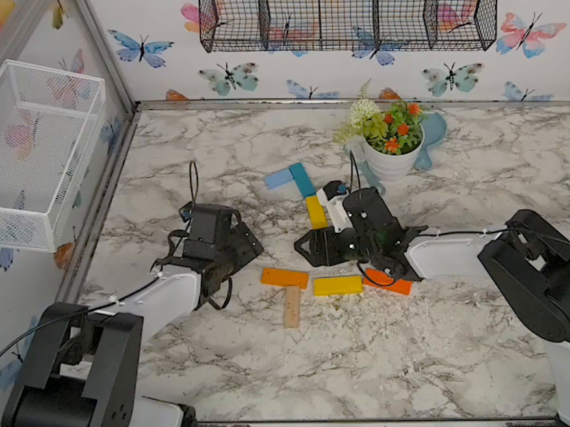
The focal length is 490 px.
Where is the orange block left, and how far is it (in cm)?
(268, 275), 93.8 cm
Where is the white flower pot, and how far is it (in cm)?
(394, 168), 103.6 cm
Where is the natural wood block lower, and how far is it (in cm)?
(291, 316), 88.3 cm
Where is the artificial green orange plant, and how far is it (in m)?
(397, 130), 0.984 m
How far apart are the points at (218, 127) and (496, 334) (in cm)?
76.6
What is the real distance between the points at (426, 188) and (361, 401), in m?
0.456
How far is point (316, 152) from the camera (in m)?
1.148
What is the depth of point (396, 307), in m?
0.912
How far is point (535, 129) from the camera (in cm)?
119.5
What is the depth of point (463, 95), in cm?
126.3
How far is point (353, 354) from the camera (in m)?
0.854
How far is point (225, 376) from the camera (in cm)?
83.5
